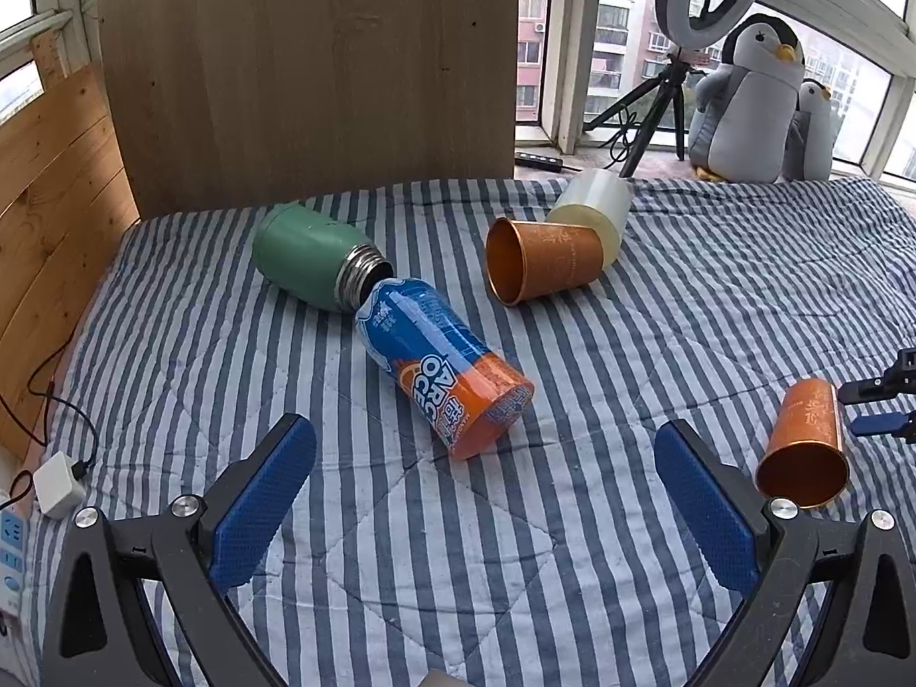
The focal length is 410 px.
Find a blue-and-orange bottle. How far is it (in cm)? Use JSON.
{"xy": [470, 395], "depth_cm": 22.7}
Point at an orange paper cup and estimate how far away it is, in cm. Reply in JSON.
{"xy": [530, 259], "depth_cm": 31.0}
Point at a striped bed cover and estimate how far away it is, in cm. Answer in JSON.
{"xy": [541, 570], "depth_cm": 20.6}
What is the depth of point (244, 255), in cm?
38.8
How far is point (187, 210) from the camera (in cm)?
45.5
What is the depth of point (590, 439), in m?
0.267
